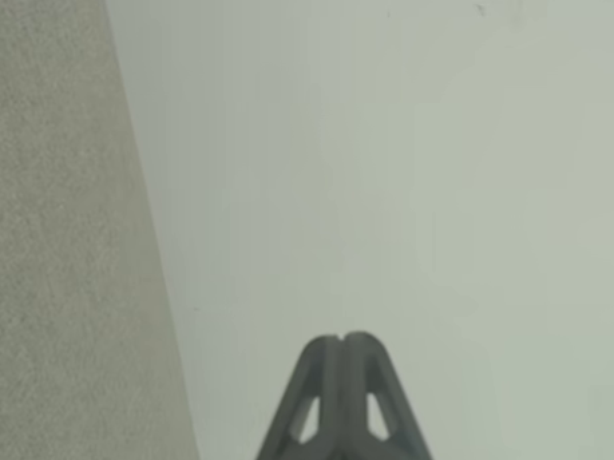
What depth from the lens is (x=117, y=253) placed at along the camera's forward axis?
1.176 feet

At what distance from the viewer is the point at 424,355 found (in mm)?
735

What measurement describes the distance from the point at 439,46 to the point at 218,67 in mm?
195

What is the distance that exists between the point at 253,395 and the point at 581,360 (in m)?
0.39

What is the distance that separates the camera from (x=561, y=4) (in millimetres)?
561

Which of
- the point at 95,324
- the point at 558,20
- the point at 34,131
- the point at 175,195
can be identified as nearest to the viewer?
the point at 34,131

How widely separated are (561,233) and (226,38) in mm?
372

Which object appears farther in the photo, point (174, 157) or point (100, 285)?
point (174, 157)

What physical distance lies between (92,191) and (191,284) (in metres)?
0.39

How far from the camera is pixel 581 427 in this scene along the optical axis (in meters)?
0.76

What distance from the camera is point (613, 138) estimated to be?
1.989 ft

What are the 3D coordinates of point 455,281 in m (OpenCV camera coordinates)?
(0.158, 0.055, 0.688)

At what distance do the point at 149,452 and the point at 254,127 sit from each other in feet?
1.11

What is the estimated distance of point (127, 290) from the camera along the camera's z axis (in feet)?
1.21

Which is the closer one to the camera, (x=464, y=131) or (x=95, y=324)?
(x=95, y=324)

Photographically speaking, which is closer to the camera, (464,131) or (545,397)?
(464,131)

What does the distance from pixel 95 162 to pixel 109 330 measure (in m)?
0.08

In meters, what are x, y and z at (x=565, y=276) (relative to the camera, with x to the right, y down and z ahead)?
(0.274, 0.048, 0.674)

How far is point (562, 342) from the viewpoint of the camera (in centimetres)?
71.0

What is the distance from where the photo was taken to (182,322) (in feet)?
2.41

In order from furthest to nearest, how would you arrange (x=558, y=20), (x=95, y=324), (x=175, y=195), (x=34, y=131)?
(x=175, y=195)
(x=558, y=20)
(x=95, y=324)
(x=34, y=131)

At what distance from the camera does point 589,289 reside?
2.225ft

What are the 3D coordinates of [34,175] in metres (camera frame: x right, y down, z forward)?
(-0.109, -0.021, 0.277)
